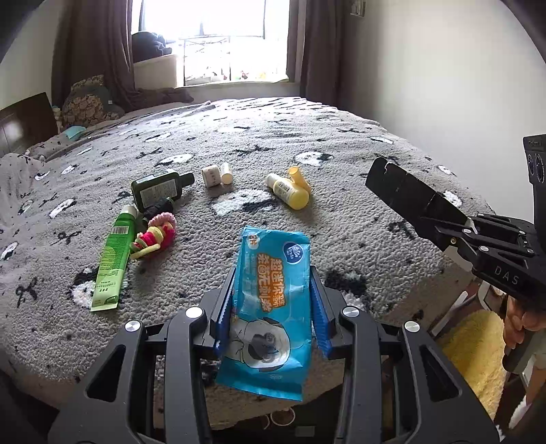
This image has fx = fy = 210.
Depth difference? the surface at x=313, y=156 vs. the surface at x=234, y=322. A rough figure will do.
36 centimeters.
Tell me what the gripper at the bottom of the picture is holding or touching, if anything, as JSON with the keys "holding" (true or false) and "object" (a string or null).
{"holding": true, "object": "blue packet with an animal's face on it"}
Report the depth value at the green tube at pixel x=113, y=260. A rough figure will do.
20 centimeters.
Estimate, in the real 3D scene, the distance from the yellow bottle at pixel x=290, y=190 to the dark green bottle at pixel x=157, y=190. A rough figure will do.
20 centimeters.
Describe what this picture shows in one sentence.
A black gripper holds a blue packet with an animal's face on it over a bed with a grey patterned blanket, where several small items lie, while a hand holds another black device at the right.
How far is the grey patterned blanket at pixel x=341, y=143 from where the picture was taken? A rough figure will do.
52 centimeters.
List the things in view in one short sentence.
In view are a blue packet, a green tube, a dark bottle, a pink and yellow toy-like item, small white and yellow containers, a bed with a grey patterned blanket, a pillow, curtains, a window, a yellow cloth, a hand and black gripper devices.
